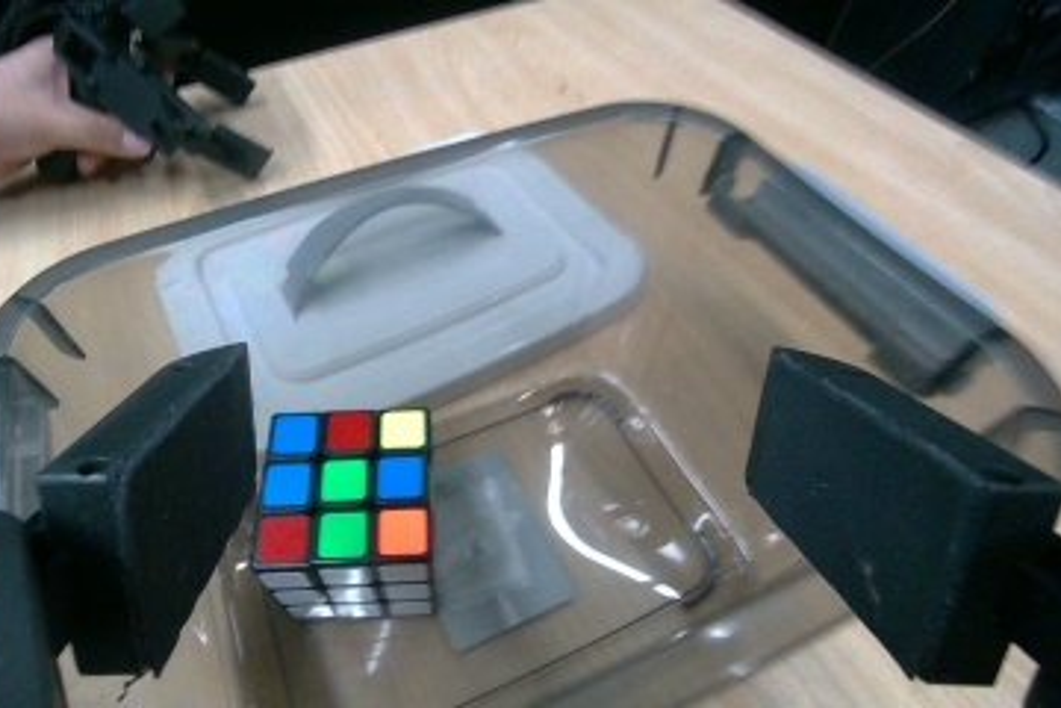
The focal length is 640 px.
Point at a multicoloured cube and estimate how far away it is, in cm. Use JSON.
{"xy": [340, 544], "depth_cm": 19.7}
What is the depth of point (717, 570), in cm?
24.8
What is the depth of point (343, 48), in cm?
52.8
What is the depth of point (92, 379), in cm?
19.4
